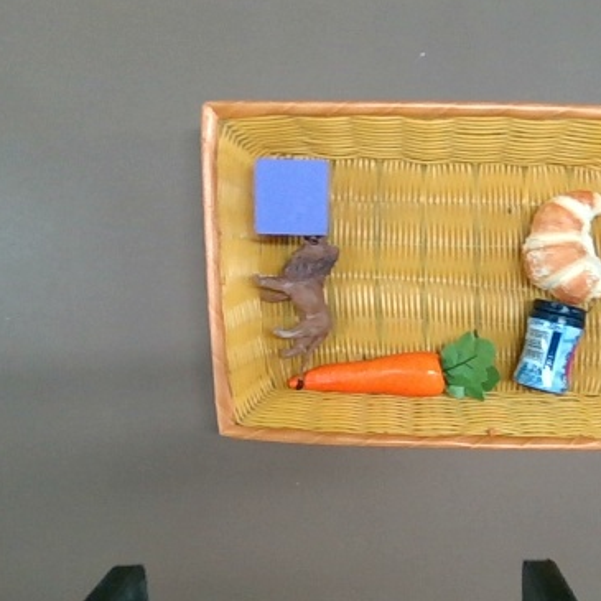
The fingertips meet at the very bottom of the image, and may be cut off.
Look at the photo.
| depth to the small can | 55 cm |
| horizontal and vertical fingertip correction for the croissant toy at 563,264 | 17 cm right / 8 cm up |
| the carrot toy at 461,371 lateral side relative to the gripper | right |
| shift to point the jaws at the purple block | 6 cm left / 14 cm up |
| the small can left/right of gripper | right |
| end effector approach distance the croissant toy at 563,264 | 39 cm |
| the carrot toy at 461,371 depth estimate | 57 cm |
